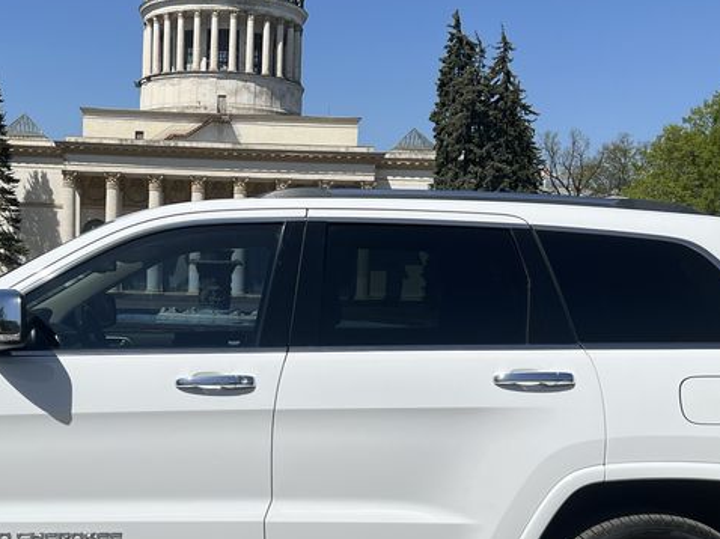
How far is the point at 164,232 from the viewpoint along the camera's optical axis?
157 inches

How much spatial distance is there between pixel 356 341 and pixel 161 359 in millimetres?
671

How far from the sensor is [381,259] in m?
4.01

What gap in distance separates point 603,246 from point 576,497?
35.6 inches

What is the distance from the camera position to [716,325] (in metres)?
4.05

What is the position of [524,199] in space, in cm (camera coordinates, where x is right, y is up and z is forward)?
(60, 25, 427)

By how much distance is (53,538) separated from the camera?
3.64 m

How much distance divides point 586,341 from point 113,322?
165cm

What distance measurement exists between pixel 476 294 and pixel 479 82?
58.2 metres

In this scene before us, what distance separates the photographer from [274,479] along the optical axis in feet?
12.2

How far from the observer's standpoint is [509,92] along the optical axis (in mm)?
60756

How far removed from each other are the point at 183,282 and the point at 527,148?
57.8 meters

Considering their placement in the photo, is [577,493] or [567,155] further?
[567,155]

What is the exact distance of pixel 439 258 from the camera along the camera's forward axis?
13.3 feet

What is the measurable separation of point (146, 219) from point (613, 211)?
1704mm

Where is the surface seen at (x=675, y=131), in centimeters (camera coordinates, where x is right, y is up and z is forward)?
(1758, 759, 6604)

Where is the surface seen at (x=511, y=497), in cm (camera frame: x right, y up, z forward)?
(51, -77, 377)

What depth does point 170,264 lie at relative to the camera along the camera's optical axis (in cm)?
397

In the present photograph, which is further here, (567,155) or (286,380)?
(567,155)

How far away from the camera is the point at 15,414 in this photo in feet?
12.0

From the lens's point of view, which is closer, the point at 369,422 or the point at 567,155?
the point at 369,422
